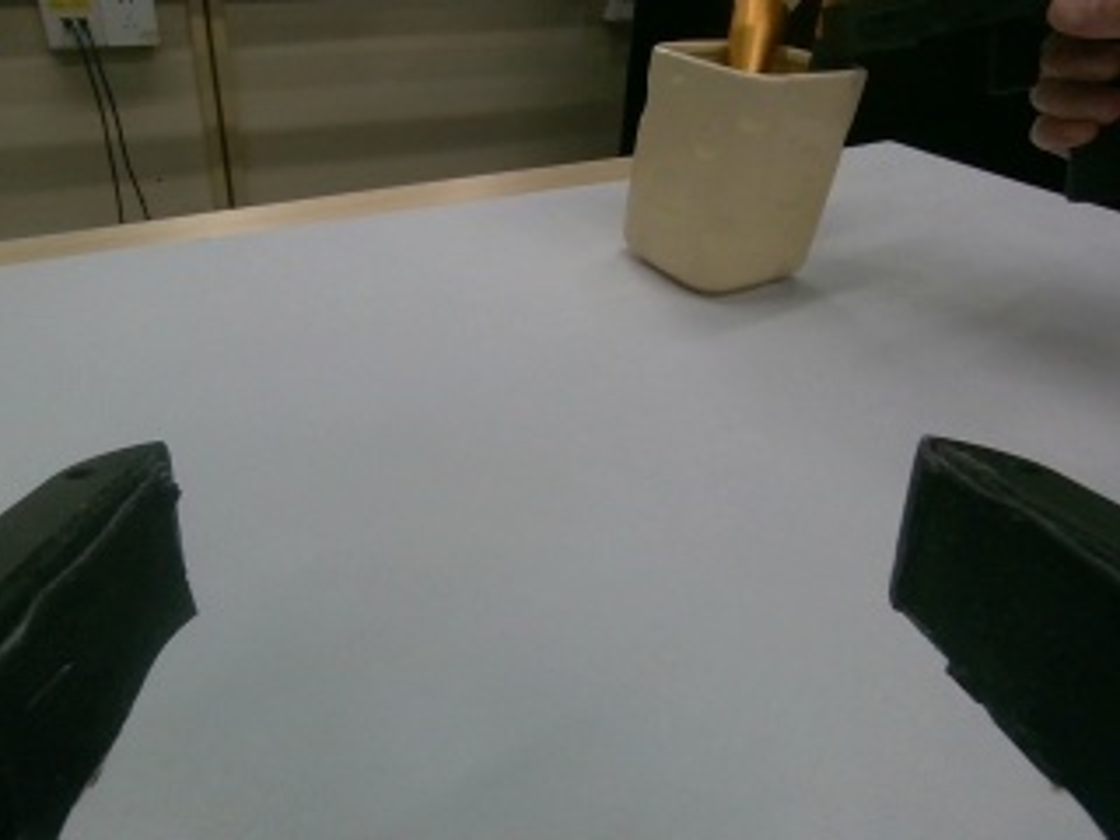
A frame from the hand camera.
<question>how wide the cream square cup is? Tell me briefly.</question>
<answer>That'd be about 94 millimetres.</answer>
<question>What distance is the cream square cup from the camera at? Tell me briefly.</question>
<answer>342 millimetres from the camera.</answer>
